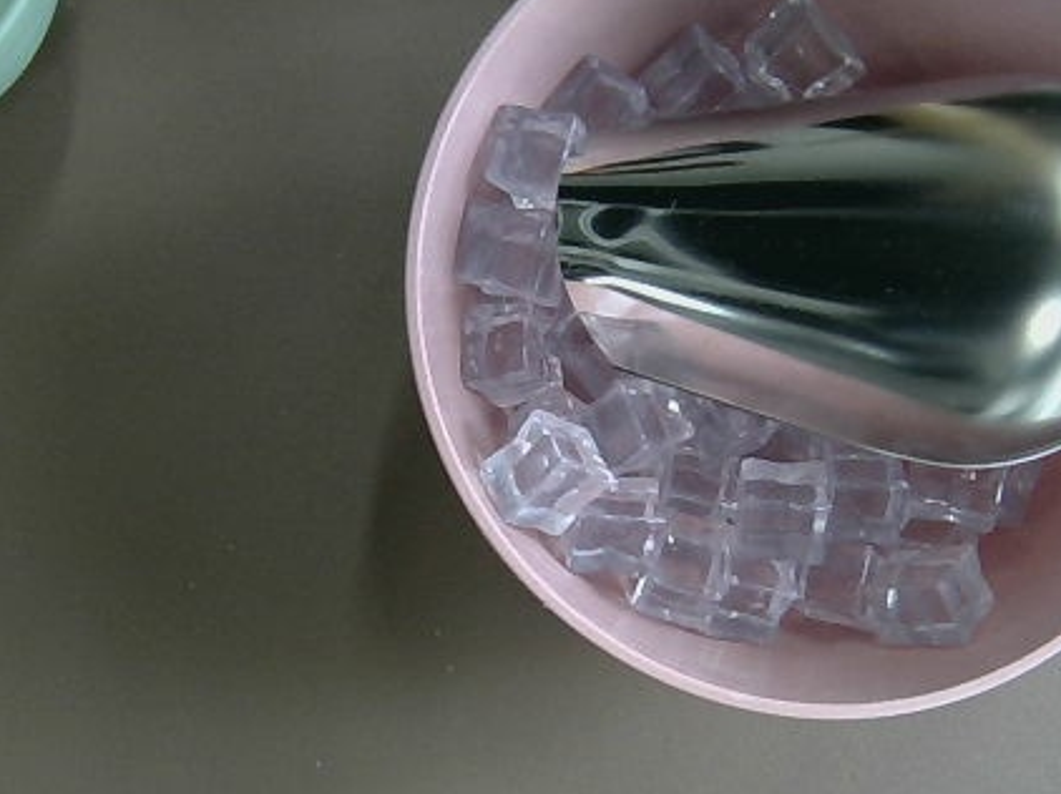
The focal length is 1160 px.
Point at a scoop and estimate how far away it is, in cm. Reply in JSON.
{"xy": [941, 272], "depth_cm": 26.0}
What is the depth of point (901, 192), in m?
0.263
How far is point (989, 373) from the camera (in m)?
0.264
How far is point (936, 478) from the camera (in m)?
0.311
